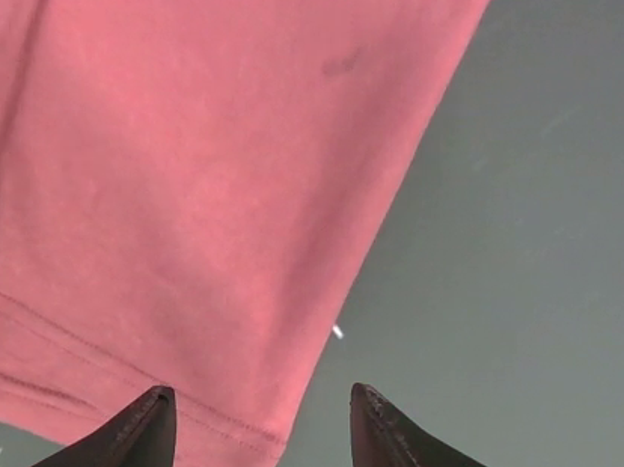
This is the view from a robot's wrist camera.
the cloth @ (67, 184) depth along approach from the jaw tips - 3.2 inches
the cloth sideways distance from gripper - left: 2.6 inches
